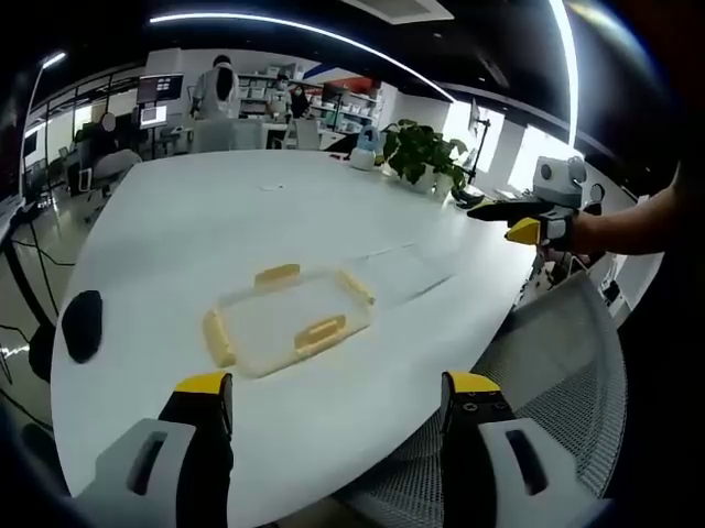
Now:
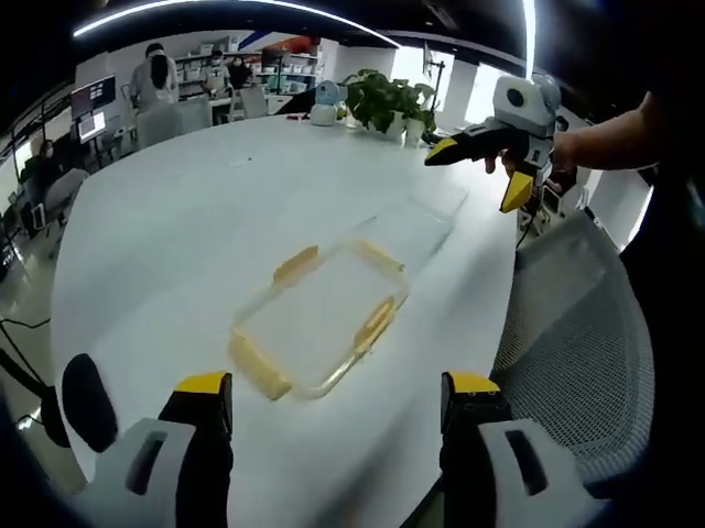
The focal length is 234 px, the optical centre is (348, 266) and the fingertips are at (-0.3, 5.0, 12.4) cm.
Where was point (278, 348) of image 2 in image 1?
[239, 332]
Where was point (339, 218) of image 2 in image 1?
[336, 250]
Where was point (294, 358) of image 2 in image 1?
[249, 342]
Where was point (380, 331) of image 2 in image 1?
[328, 344]
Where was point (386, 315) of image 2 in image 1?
[333, 330]
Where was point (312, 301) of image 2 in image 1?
[282, 307]
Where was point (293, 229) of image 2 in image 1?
[292, 250]
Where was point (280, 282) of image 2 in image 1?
[261, 285]
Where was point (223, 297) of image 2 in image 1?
[214, 285]
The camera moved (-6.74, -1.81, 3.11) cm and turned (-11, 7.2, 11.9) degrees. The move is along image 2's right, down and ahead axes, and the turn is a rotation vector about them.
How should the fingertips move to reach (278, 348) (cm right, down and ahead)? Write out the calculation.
Match in image 1: (239, 332)
Lens distortion: too large to triangulate
Depth by eye: about 18.5 cm
Right of the camera: about -6.0 cm
Down from the camera: about 7.0 cm
From the fingertips = (right, down, depth) - fingertips = (-6.0, 7.0, 18.5) - (-0.3, 5.0, 12.4) = (-5.7, 2.0, 6.1) cm
Between the fingers? no
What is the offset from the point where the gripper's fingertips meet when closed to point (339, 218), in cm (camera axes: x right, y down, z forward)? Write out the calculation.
Match in image 1: (336, 250)
Lens distortion: small
Corrected for the turn = (336, 250) rotated by (11, -7.2, -11.9) degrees = (297, 209)
Shift in x = 297 - 339 = -42 px
Pixels from centre = 297 - 348 = -51 px
Depth = (focal length * move right - pixels from centre * move ahead) / shift = (234 * (-6.74) - (-51) * 3.11) / (-42) = (-1577.16 - (-158.61)) / (-42) = -1418.55 / (-42) = 33.8 cm
Right of the camera: about -1.2 cm
Down from the camera: about -7.1 cm
From the fingertips = (right, down, depth) - fingertips = (-1.2, -7.1, 33.8) - (-0.3, 5.0, 12.4) = (-0.9, -12.1, 21.4) cm
Between the fingers? no
